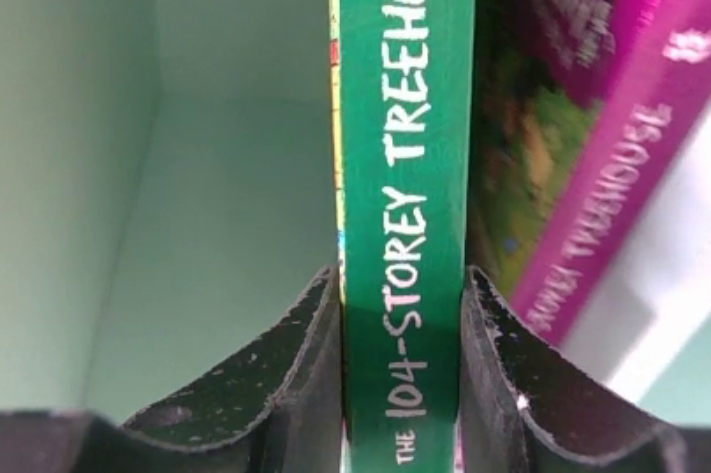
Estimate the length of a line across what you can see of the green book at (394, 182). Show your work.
Actual size ≈ 2.1 cm
Edges: (337, 182), (465, 182)
Size in pixels = 465 - 337 = 128 px
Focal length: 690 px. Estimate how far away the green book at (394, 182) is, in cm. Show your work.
Depth = focal length · actual size / size in pixels = 690 · 2.1 / 128 = 11.3 cm
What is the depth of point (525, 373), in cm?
8.9
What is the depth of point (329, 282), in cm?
13.1
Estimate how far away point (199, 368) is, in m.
0.260
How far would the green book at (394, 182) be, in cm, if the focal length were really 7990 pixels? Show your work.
Depth = focal length · actual size / size in pixels = 7990 · 2.1 / 128 = 131.1 cm
